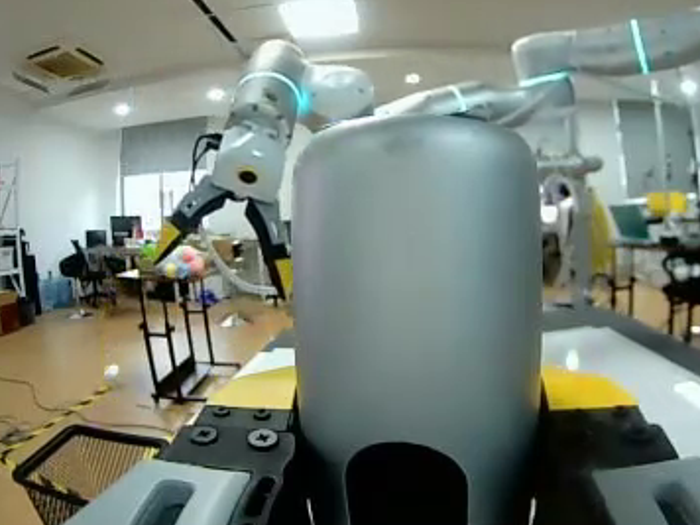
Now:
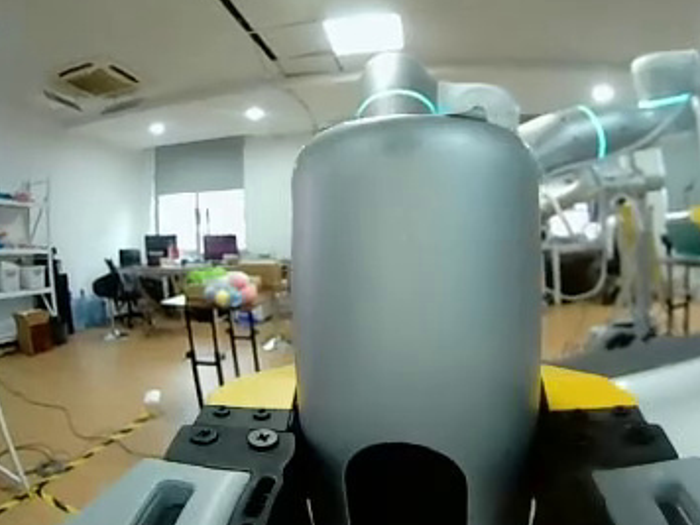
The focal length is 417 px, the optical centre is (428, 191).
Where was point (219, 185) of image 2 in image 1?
[182, 166]
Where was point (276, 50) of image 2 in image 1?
[234, 32]
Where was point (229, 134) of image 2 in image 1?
[191, 115]
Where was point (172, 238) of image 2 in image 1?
[136, 219]
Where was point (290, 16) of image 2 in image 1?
[247, 0]
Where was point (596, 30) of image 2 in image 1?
[551, 16]
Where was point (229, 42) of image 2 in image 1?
[189, 25]
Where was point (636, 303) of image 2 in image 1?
[574, 284]
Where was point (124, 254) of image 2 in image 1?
[90, 235]
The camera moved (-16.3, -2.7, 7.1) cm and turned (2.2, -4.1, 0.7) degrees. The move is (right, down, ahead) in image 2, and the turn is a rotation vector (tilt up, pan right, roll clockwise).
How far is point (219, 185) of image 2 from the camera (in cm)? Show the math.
In image 1: (182, 166)
Lens distortion: too large to triangulate
Depth by eye ≈ 486.0 cm
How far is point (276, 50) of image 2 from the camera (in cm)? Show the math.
In image 1: (234, 32)
Lens distortion: too large to triangulate
Depth by eye ≈ 327.1 cm
